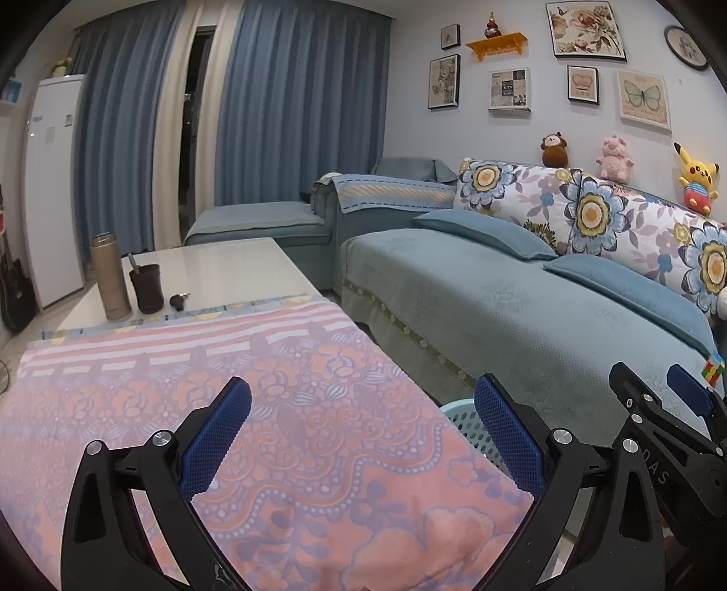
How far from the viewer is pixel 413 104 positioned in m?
1.879

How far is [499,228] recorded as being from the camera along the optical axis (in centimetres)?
96.1

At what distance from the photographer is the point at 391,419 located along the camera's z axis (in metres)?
0.295

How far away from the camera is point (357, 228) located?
4.015ft

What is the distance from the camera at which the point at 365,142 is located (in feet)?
7.428

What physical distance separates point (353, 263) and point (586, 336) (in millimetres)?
917

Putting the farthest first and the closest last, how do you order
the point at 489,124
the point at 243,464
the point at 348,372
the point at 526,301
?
the point at 489,124
the point at 526,301
the point at 348,372
the point at 243,464

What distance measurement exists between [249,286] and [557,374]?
2.313 ft

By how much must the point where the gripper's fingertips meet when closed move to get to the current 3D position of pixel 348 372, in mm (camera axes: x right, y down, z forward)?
(-21, 62, 240)

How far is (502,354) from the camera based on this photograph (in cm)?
56.3

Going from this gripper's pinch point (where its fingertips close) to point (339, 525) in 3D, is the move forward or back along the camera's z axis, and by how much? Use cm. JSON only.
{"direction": "forward", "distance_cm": 4.6}

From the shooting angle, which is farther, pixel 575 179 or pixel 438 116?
pixel 438 116

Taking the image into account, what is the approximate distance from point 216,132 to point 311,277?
1509 millimetres

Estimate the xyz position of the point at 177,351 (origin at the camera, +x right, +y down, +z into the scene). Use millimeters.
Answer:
(-295, 80, 367)

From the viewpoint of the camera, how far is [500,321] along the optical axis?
1.853ft

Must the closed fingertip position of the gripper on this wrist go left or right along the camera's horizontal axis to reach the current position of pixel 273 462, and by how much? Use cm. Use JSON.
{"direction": "left", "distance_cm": 8.9}

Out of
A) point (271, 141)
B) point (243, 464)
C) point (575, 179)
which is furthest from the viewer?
point (271, 141)

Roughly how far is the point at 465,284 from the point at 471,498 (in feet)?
1.840

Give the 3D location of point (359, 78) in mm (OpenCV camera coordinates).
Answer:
(-42, -2057, 1985)

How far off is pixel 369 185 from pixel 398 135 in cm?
133.2

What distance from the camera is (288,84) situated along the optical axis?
5.783ft

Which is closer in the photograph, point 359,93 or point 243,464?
point 243,464

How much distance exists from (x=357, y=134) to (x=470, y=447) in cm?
257.6

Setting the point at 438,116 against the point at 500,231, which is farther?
the point at 438,116

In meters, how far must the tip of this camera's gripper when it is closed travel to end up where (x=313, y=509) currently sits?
0.162

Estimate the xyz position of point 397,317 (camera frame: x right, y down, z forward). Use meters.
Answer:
(0.110, 0.054, 0.928)

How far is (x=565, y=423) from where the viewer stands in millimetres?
420
